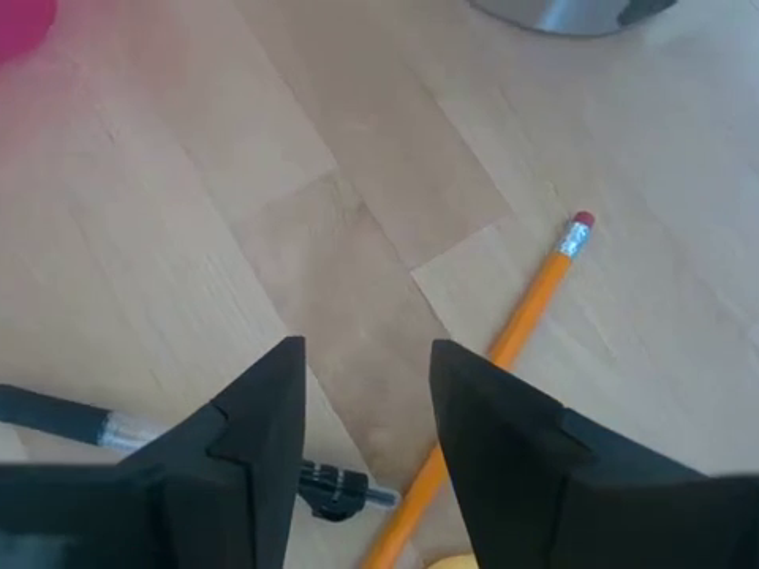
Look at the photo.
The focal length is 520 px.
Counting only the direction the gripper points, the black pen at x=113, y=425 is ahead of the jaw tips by 1.5 inches.
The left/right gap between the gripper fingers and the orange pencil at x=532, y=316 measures 2.5 inches right.
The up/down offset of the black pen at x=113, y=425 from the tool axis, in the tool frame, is 1.6 inches down.
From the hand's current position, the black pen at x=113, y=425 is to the left.
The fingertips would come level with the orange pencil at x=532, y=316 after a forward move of 2.6 inches.
